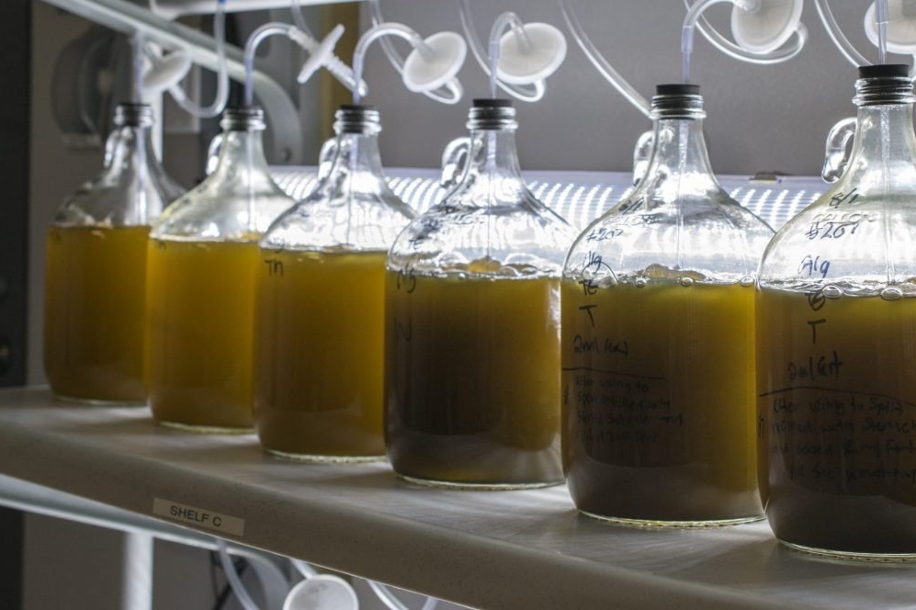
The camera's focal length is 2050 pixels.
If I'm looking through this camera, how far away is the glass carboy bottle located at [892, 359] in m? 1.20 m
